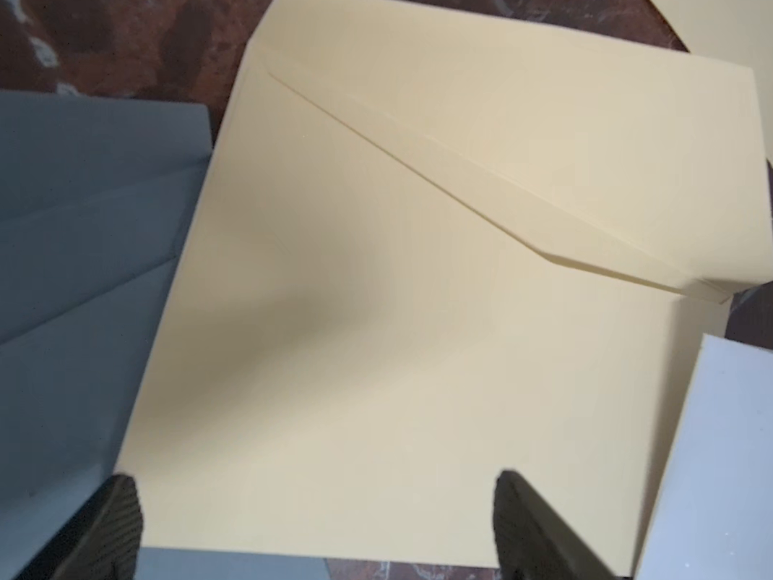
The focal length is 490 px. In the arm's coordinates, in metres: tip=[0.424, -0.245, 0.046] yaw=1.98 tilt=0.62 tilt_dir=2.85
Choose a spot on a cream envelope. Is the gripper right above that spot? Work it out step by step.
Cream envelope: pixel (482, 231)
Spot straight below the gripper: (271, 440)
Gap right in the picture ≈ 0.065 m
Gap up in the picture ≈ 0.048 m
Picture right, in the arm's axes = (cos(yaw), sin(yaw)) = (cos(1.98), sin(1.98)) = (-0.398, 0.917)
Picture up, in the arm's axes = (-sin(yaw), cos(yaw)) = (-0.917, -0.398)
Move = gap right × picture right + gap up × picture up = 0.065 × (-0.398, 0.917) + 0.048 × (-0.917, -0.398) = (-0.070, 0.041) m
Target = tip + move = (0.424, -0.245) + (-0.070, 0.041) = (0.354, -0.204) m
Distance to move = √((-0.070)² + 0.041²) = 0.081 m
Lined up (within 0.02 m)? 0.081 ≥ 0.02, so no
